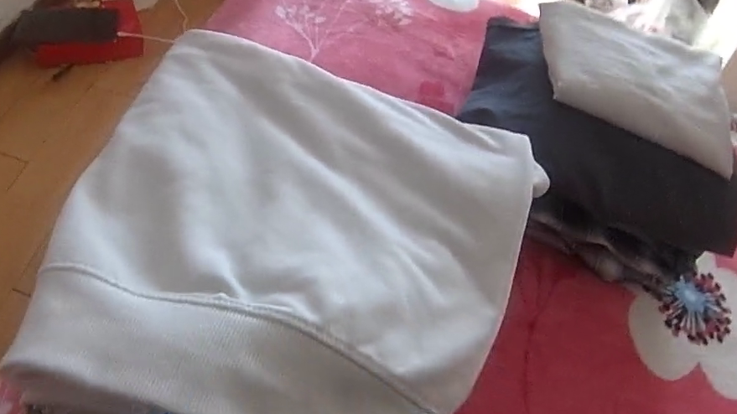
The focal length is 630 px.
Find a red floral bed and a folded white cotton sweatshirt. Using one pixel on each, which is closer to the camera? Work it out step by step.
Red floral bed: at (585, 400), depth ≈ 49.3 cm
Folded white cotton sweatshirt: at (292, 199), depth ≈ 36.1 cm
Compare the depths: 36.1 < 49.3
Answer: folded white cotton sweatshirt
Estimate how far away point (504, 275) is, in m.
0.366
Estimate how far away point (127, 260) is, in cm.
31.3
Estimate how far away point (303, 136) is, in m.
0.402
